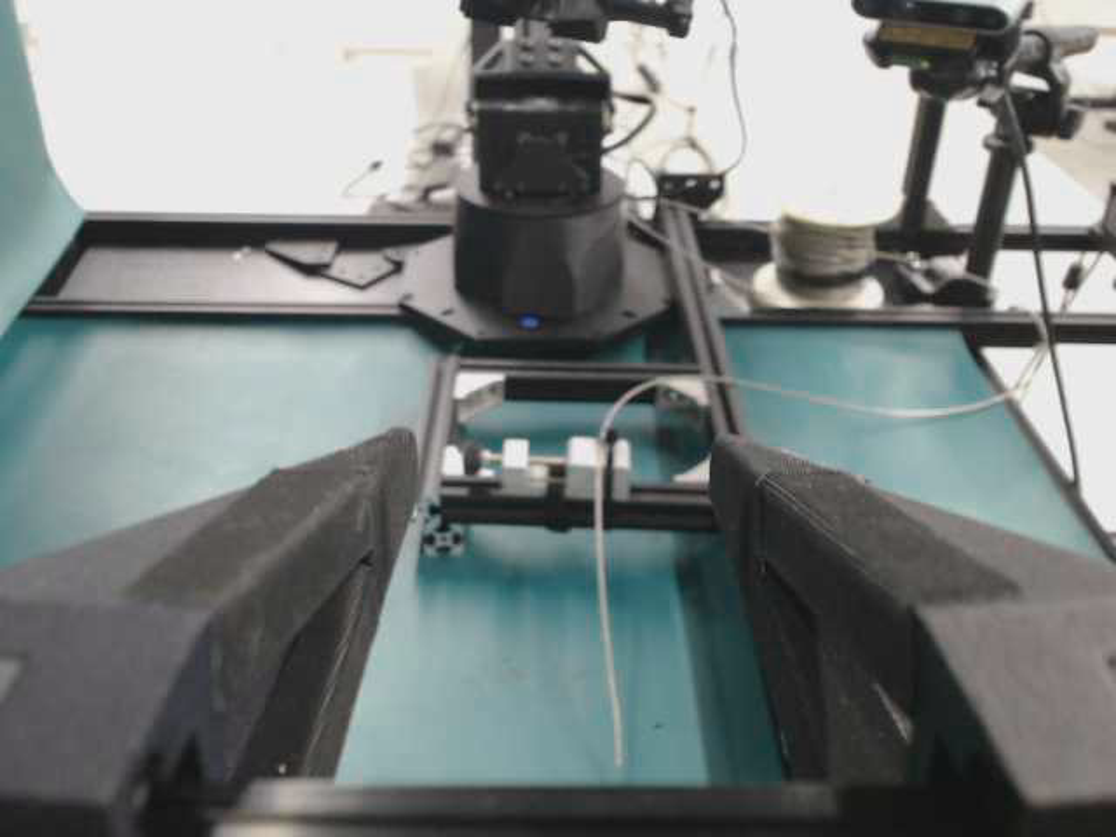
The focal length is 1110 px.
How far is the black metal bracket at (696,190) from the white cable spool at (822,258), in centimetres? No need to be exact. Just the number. 16
